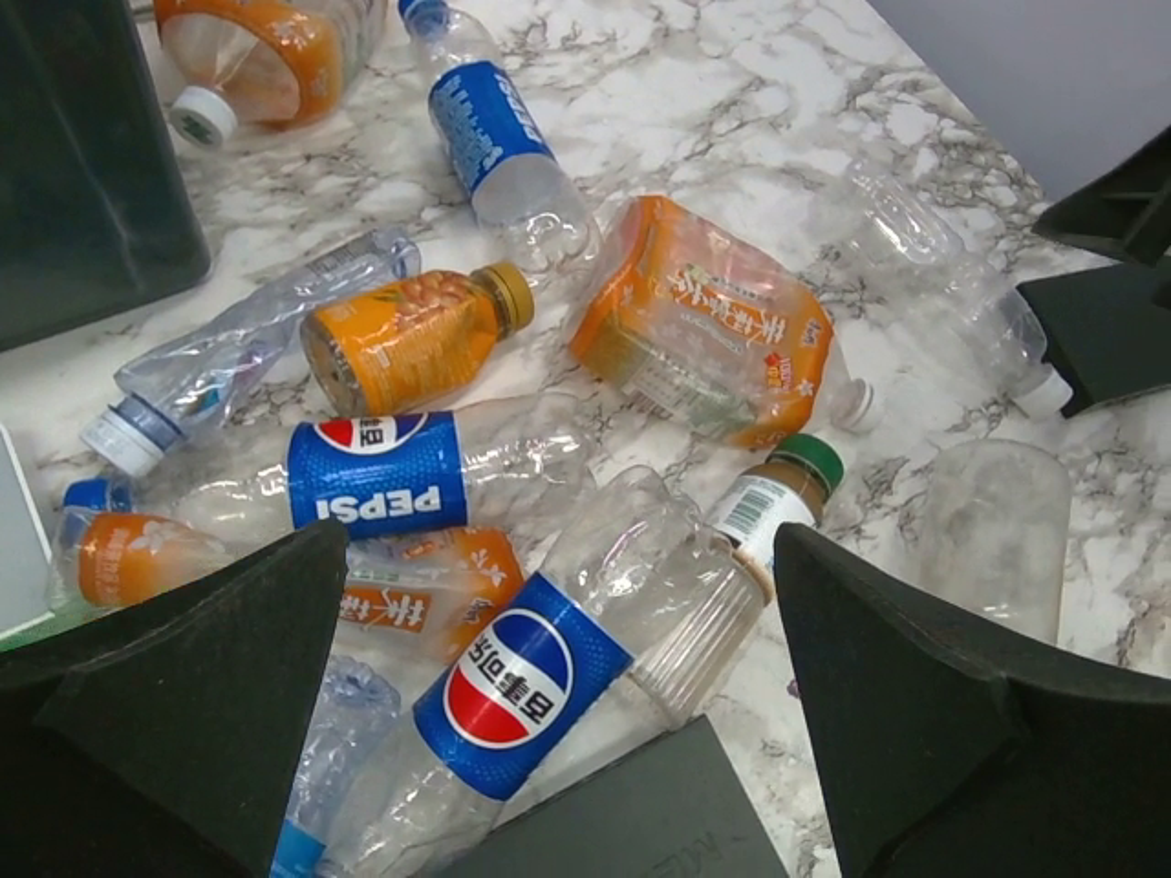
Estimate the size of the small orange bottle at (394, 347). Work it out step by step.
True span ~ 12.0 cm
Endpoints: (315, 376), (531, 300)
Span in pixels = sqrt((531 - 315)**2 + (376 - 300)**2) = 229 px
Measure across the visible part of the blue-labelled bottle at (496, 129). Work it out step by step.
True span ~ 5.3 cm
Endpoints: (450, 156), (528, 111)
Span in pixels = sqrt((528 - 450)**2 + (156 - 111)**2) = 90 px
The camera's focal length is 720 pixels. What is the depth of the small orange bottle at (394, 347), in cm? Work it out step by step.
Depth = focal length * true span / span in pixels = 720 * 12.0 / 229 = 37.7 cm
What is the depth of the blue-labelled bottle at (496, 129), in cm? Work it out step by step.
Depth = focal length * true span / span in pixels = 720 * 5.3 / 90 = 42.4 cm
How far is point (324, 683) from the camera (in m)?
0.282
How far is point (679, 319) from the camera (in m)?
0.398
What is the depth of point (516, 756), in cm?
27.1
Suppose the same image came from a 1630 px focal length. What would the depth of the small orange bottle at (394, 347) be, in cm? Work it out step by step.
Depth = focal length * true span / span in pixels = 1630 * 12.0 / 229 = 85.4 cm
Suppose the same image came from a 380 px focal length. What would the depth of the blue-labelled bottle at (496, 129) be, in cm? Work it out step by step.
Depth = focal length * true span / span in pixels = 380 * 5.3 / 90 = 22.4 cm
